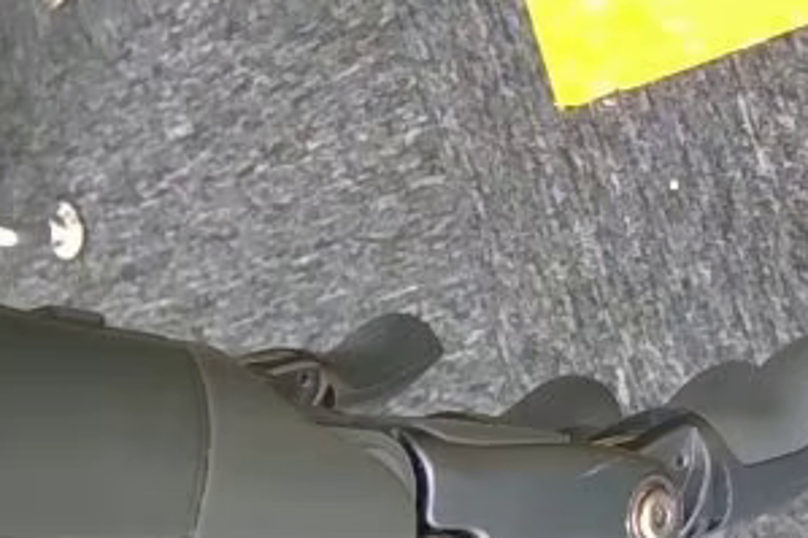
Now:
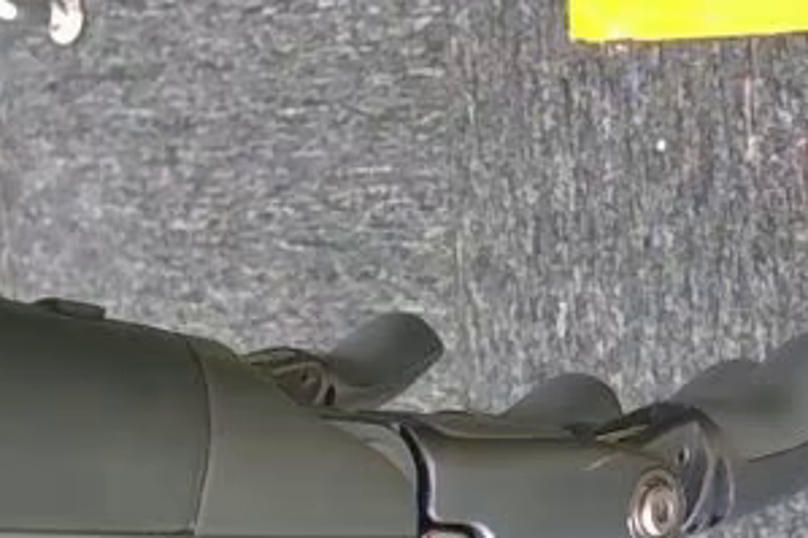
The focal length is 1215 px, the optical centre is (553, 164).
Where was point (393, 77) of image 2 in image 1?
[396, 196]
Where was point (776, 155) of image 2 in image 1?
[789, 161]
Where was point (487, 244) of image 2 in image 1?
[530, 333]
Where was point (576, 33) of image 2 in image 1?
[563, 101]
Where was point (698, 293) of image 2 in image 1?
[750, 319]
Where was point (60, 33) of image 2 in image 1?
[64, 249]
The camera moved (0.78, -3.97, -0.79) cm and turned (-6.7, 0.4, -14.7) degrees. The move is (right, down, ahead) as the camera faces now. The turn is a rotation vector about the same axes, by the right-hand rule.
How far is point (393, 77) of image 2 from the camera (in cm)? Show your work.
In image 1: (396, 196)
Lens distortion: small
Without the rotation = (396, 196) rotated by (6.7, -0.4, 14.7) degrees = (402, 13)
Parallax in y = 13 − 77 = -64 px
Pixels from centre = 13 − 164 = -151 px
Depth = (focal length × move down − pixels from centre × move ahead) ÷ parallax = (1215 × (-3.97) − (-151) × (-0.79)) ÷ (-64) = (-4823.55 − 119.29) ÷ (-64) = -4942.84 ÷ (-64) = 77.2 cm
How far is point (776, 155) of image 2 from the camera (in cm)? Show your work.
In image 1: (789, 161)
Lens distortion: small
Without the rotation = (789, 161) rotated by (6.7, -0.4, 14.7) degrees = (792, 79)
Parallax in y = 79 − 155 = -76 px
Pixels from centre = 79 − 164 = -85 px
Depth = (focal length × move down − pixels from centre × move ahead) ÷ parallax = (1215 × (-3.97) − (-85) × (-0.79)) ÷ (-76) = (-4823.55 − 67.15) ÷ (-76) = -4890.7 ÷ (-76) = 64.4 cm
